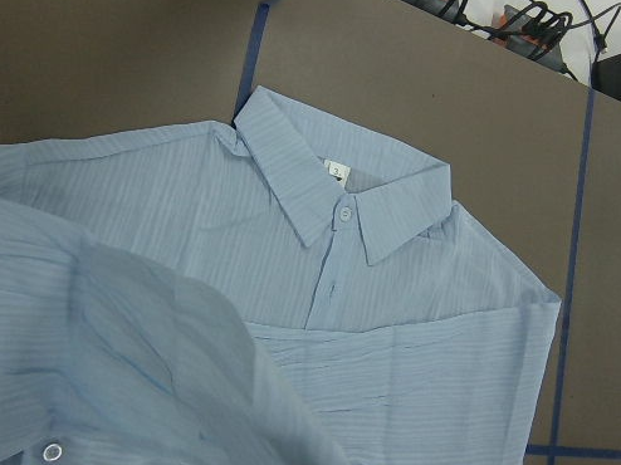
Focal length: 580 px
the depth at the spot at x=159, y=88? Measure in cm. 44.3 cm.
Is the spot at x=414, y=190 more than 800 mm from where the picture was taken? No.
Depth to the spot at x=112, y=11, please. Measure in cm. 43.0 cm.
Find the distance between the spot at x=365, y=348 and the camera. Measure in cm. 50.9 cm.
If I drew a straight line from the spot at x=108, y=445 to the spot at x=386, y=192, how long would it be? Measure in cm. 30.2 cm.
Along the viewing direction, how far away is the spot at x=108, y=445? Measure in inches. 15.9 in.
